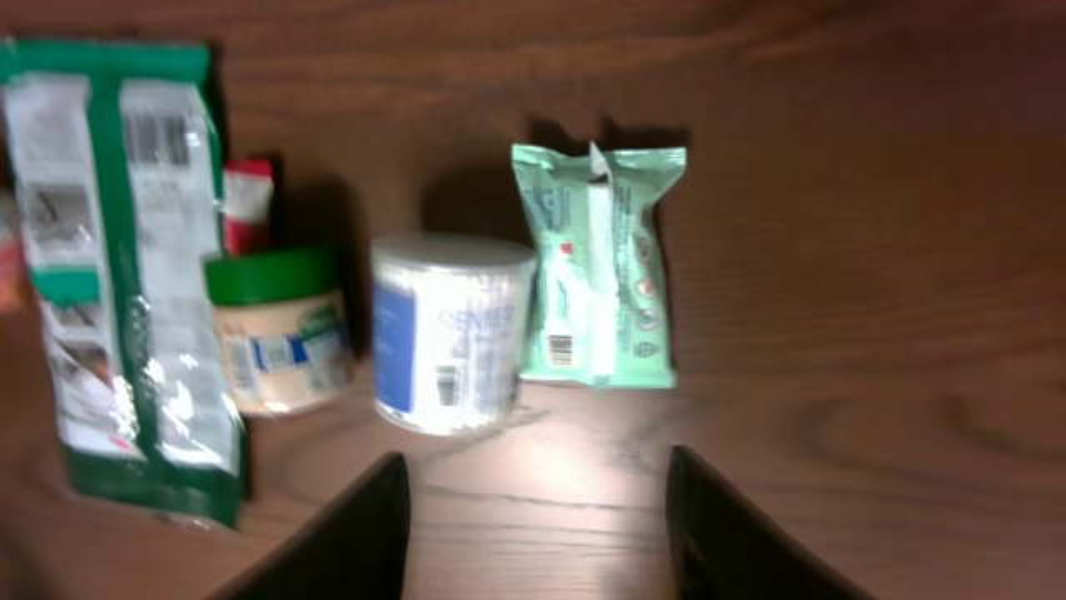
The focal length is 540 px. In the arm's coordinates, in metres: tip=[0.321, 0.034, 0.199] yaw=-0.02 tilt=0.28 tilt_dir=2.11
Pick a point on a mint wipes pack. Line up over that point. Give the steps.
Mint wipes pack: at (597, 344)
Where the gripper would land: (584, 300)
Error right in the image ~ 0.006 m
Error up in the image ~ -0.025 m
Image right, in the arm's axes = (cos(yaw), sin(yaw)) = (cos(-0.02), sin(-0.02)) = (1.000, -0.020)
Image up, in the arm's axes = (-sin(yaw), cos(yaw)) = (0.020, 1.000)
Move = error right * image right + error up * image up = 0.006 * (1.000, -0.020) + (-0.025) * (0.020, 1.000) = (0.005, -0.025) m
New position = tip + move = (0.321, 0.034) + (0.005, -0.025) = (0.326, 0.009) m
Distance to move = sqrt(0.005**2 + (-0.025)**2) = 0.025 m
Lined up before moving (within 0.02 m)? 0.025 >= 0.02, so no
